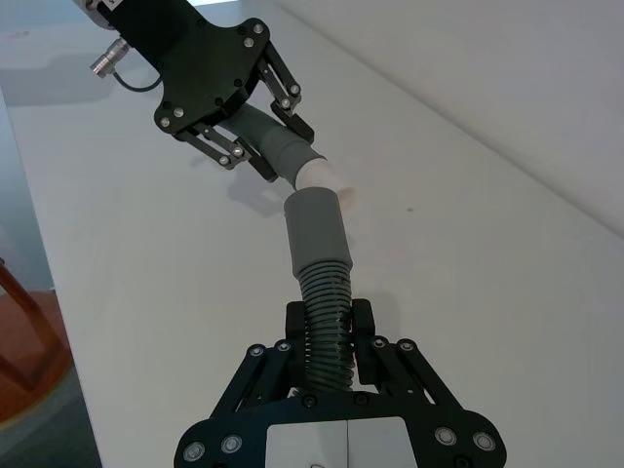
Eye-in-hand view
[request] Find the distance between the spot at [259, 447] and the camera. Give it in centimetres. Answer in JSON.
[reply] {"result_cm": 9.9}
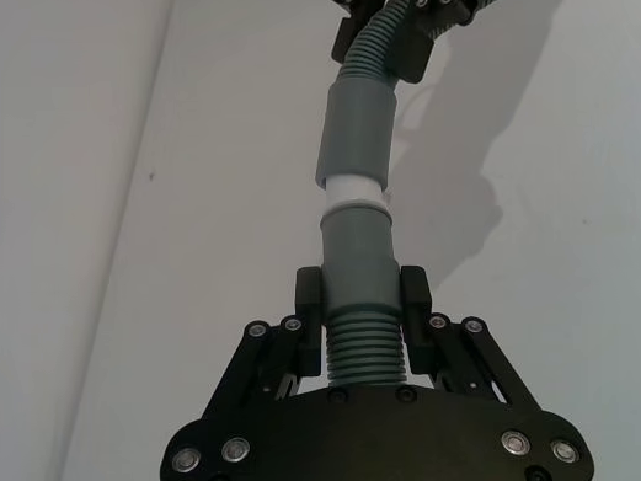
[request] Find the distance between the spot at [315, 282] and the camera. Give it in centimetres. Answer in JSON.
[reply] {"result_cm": 17.0}
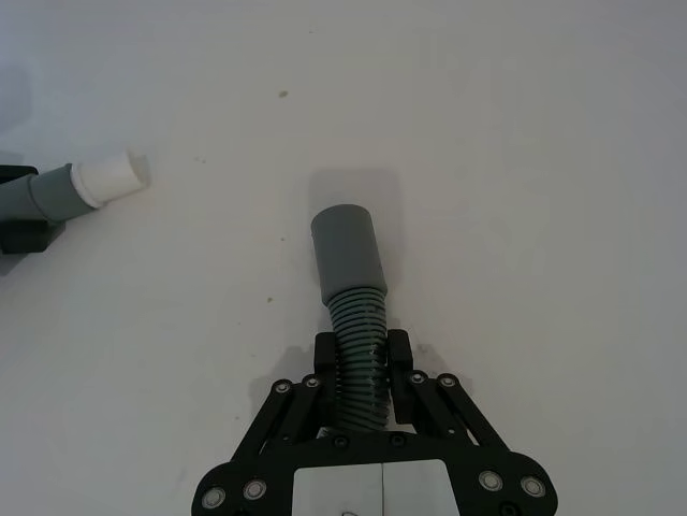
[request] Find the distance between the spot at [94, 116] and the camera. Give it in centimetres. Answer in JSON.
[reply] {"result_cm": 26.2}
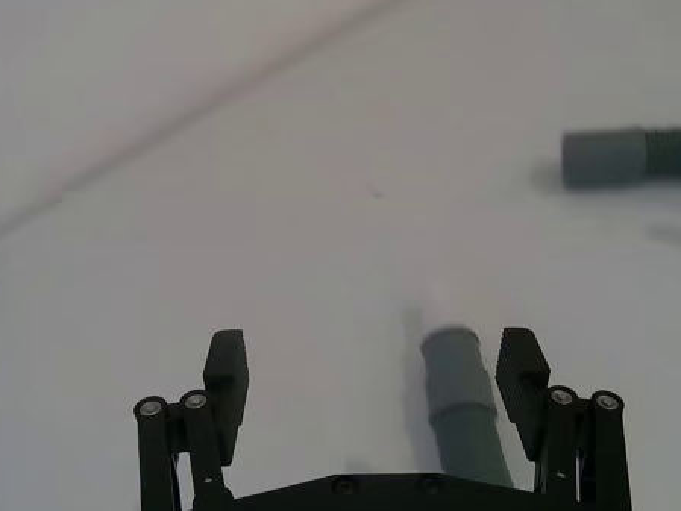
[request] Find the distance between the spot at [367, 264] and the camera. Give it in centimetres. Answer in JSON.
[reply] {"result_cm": 37.8}
